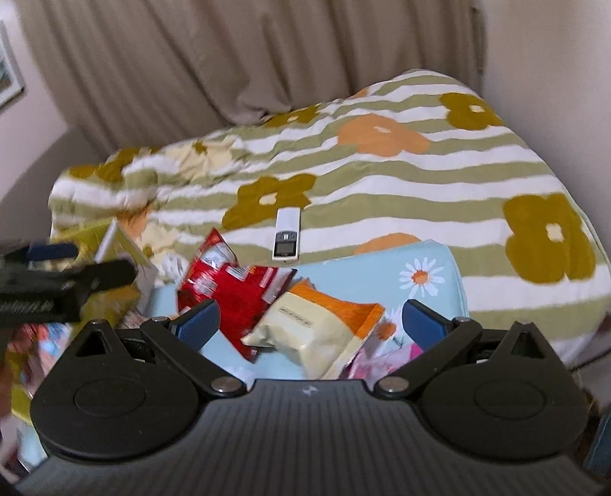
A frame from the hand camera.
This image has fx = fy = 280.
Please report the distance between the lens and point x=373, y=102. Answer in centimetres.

95.1 cm

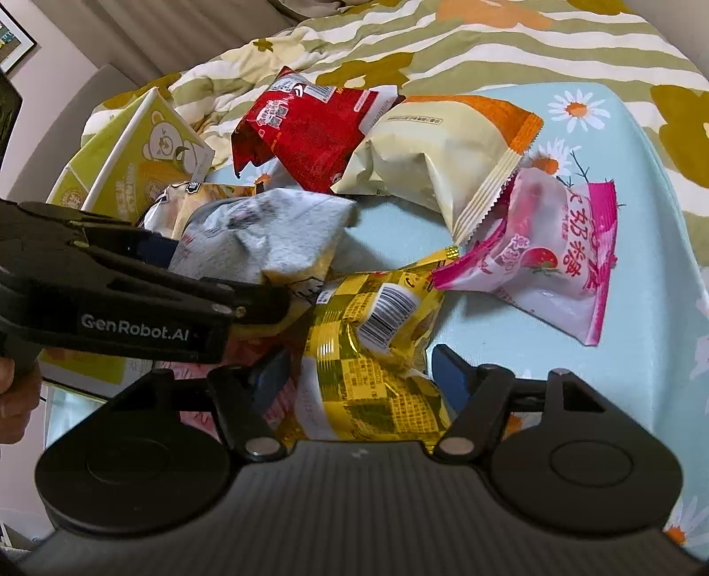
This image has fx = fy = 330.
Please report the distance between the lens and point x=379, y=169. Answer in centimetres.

19.5 cm

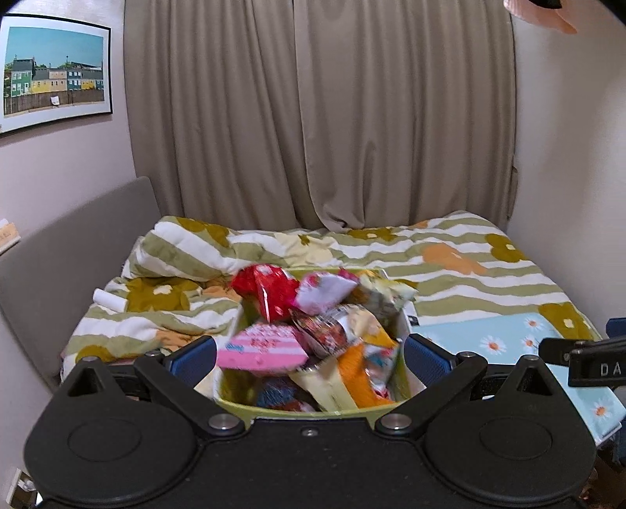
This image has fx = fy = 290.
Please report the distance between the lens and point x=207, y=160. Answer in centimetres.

144.6 cm

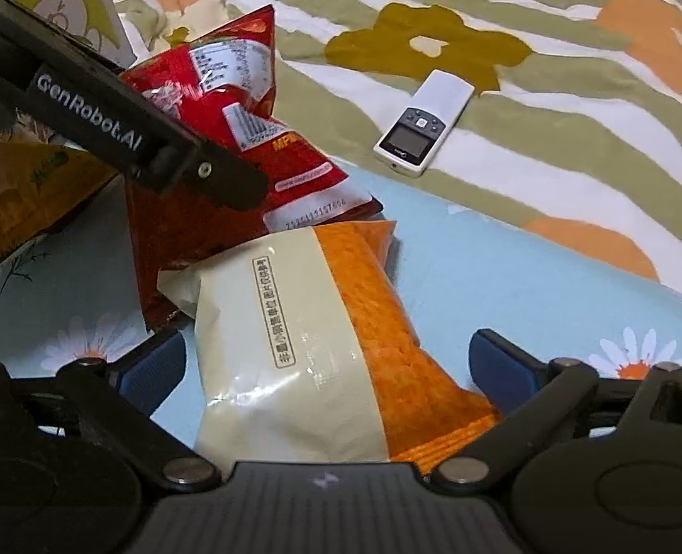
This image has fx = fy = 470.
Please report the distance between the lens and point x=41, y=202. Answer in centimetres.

19.6 cm

